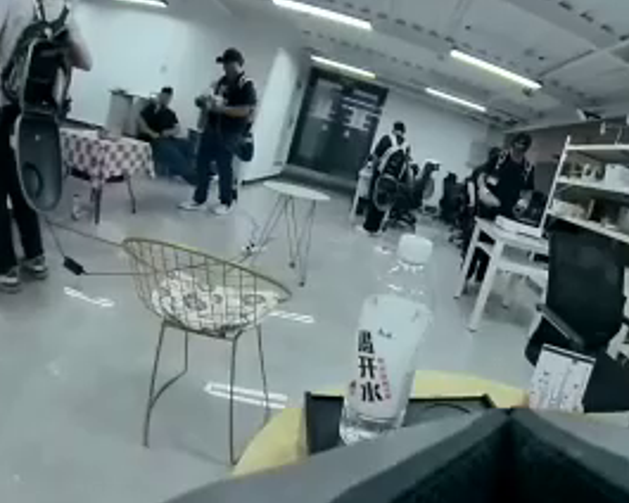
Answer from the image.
i need the depth for point column 257, row 20
Give it in metres.

5.22 metres

Estimate, in the real 3D scene, the distance from point column 312, row 276 to point column 319, row 77. Give it in metres.

3.60 metres

i need the depth for point column 478, row 285
Give it in metres.

3.39 metres

